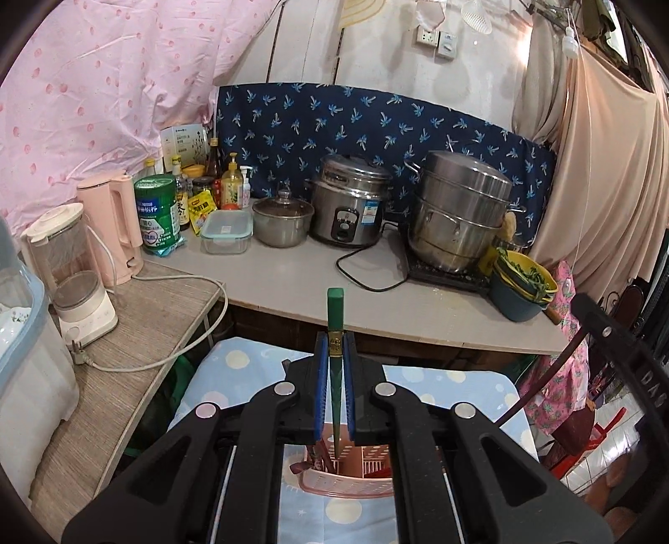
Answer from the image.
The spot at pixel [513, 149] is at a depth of 30.4 inches.
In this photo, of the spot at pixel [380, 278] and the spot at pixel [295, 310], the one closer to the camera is the spot at pixel [295, 310].
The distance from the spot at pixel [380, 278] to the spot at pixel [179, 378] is 24.6 inches.
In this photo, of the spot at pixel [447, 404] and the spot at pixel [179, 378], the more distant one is the spot at pixel [179, 378].
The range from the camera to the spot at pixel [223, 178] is 31.7 inches.
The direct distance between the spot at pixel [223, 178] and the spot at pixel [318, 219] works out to 15.1 inches.
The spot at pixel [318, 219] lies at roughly 30.6 inches from the camera.
